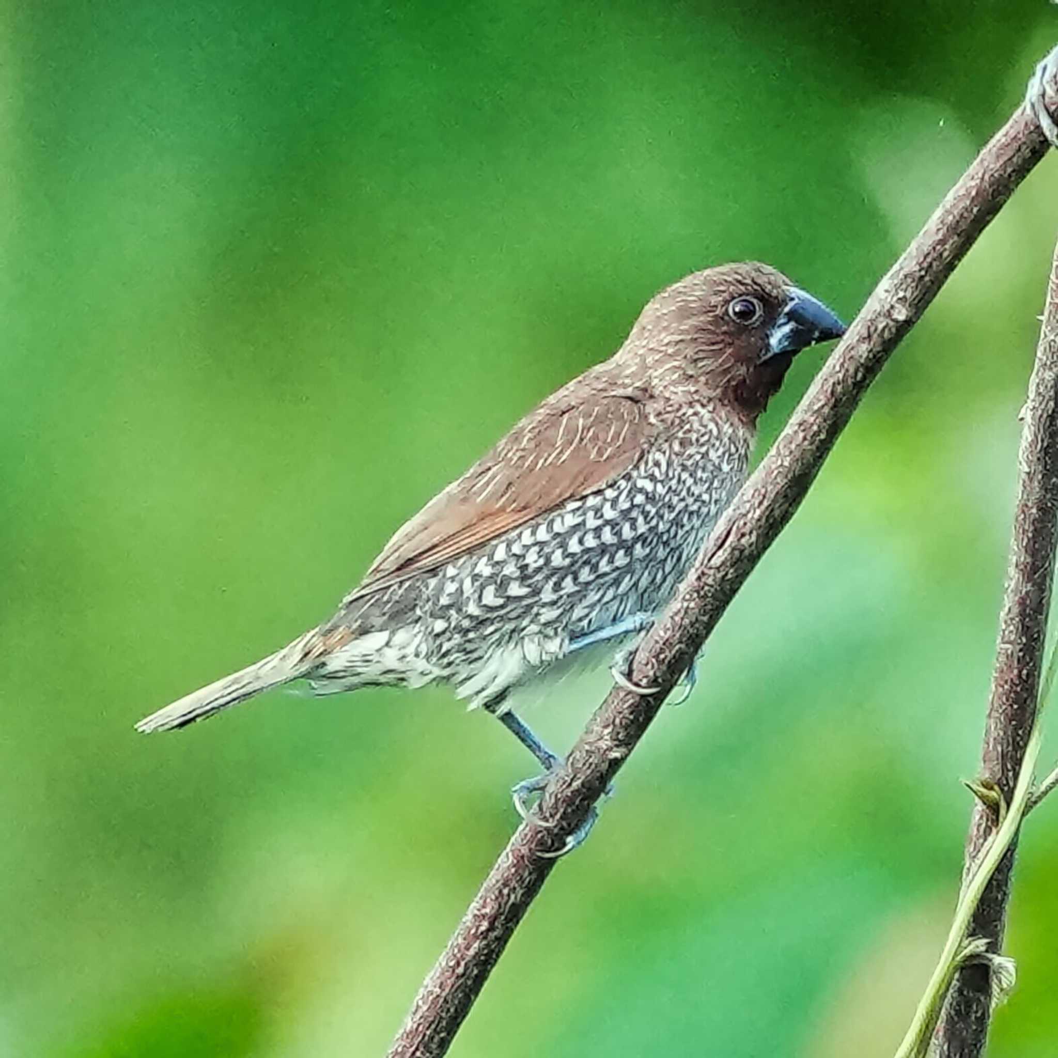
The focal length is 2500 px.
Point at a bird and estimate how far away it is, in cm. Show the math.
Location: (565, 516)
Opposite edges: (142, 728), (824, 305)
Size in pixels = √((824 - 142)² + (728 - 305)²) = 803 px
Physical size ≈ 11.0 cm
Distance = focal length · physical size / size in pixels = 2500 · 11.0 / 803 = 34.2 cm
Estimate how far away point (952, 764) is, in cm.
34.8
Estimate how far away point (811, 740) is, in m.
0.35
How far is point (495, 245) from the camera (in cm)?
35.3
